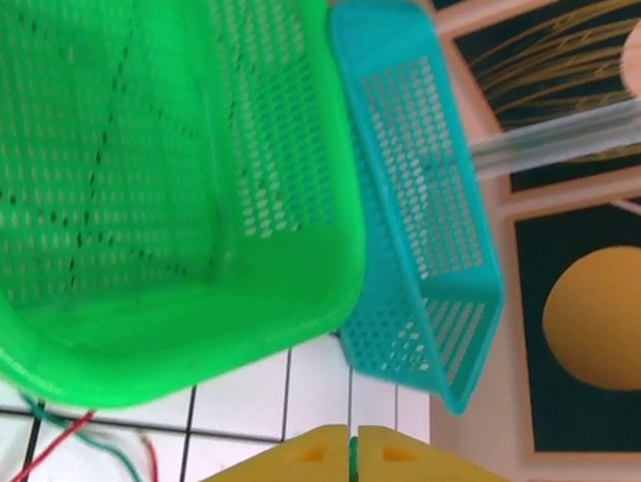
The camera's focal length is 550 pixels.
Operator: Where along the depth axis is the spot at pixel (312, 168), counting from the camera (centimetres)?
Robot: about 38.3cm
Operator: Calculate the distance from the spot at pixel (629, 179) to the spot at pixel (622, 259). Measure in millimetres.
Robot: about 110mm
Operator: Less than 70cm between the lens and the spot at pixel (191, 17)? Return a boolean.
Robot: true
